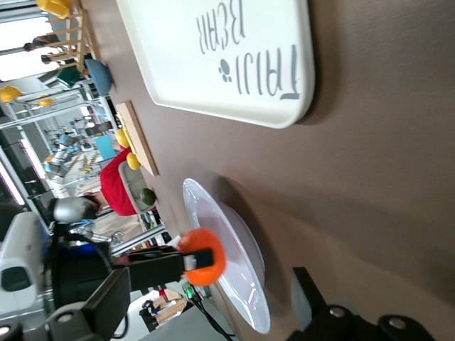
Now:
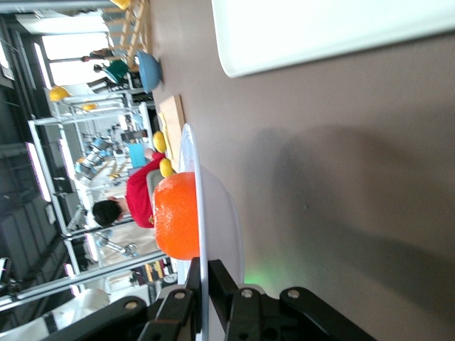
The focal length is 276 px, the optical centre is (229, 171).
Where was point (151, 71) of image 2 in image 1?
[101, 77]
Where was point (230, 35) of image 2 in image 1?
[152, 74]
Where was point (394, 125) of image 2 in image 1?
[233, 151]
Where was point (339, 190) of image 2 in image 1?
[226, 184]
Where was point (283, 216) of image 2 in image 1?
hidden
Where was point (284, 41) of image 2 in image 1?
[180, 91]
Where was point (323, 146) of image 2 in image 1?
[214, 157]
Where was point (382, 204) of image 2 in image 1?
[241, 192]
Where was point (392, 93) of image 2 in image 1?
[228, 135]
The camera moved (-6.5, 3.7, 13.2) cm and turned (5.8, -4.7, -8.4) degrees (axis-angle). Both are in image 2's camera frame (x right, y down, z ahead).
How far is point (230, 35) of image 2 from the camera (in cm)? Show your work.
In image 1: (152, 74)
Lens distortion: small
Corrected for the turn = (152, 74) rotated by (-5.8, 4.7, 8.4) degrees = (190, 98)
Disparity in y = 98 - 35 = 63 px
Pixels from centre = 98 - 171 = -73 px
Depth = (focal length * move down - pixels from centre * move ahead) / disparity = (276 * 3.7 - (-73) * 13.2) / 63 = (1021.2 - (-963.6)) / 63 = 1984.8 / 63 = 31.5 cm
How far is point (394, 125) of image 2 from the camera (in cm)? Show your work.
In image 1: (233, 151)
Lens distortion: small
Corrected for the turn = (233, 151) rotated by (-5.8, 4.7, 8.4) degrees = (256, 181)
Disparity in x = 256 - 394 = -138 px
Pixels from centre = 256 - 229 = 27 px
Depth = (focal length * move right - pixels from centre * move ahead) / disparity = (276 * (-6.5) - 27 * 13.2) / (-138) = (-1794 - 356.4) / (-138) = -2150.4 / (-138) = 15.6 cm
